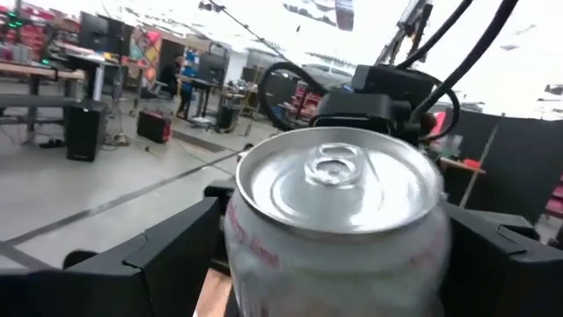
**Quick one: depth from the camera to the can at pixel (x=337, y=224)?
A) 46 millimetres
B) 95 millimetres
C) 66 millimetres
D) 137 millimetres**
C

